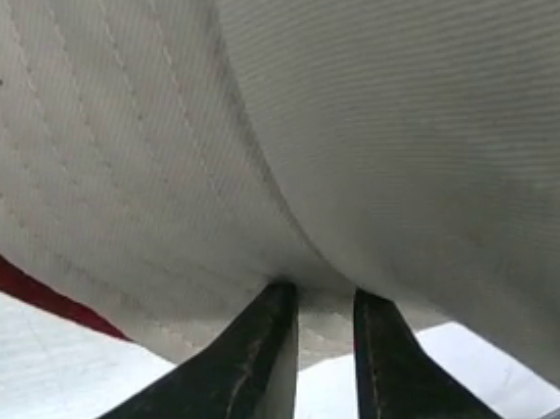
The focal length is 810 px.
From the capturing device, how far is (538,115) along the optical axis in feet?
0.261

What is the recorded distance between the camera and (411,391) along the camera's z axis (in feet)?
0.303

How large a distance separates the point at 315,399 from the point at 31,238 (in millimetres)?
279

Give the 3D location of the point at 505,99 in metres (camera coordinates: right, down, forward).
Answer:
(0.023, -0.011, 0.081)

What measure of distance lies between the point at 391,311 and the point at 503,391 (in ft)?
1.413

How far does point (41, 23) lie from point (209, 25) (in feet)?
0.085

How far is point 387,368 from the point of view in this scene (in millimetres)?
100

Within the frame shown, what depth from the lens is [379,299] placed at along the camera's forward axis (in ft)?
0.436

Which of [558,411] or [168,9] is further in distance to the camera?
[558,411]

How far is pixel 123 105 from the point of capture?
0.389 feet

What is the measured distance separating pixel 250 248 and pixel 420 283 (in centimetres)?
3.2

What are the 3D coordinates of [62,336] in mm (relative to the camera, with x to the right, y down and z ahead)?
(-76, 45, 290)

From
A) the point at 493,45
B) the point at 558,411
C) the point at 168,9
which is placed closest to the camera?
the point at 493,45

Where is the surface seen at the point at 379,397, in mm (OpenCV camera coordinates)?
(12, 22, 91)

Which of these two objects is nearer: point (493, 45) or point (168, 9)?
point (493, 45)

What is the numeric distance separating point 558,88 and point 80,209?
8.5 cm

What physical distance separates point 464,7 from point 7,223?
0.090 m

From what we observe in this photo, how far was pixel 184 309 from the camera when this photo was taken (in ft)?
0.508

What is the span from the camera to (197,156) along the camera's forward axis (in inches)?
4.79

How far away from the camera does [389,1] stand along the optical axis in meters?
0.082

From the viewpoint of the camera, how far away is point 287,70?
97mm

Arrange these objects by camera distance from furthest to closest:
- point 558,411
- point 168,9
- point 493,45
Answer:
point 558,411
point 168,9
point 493,45
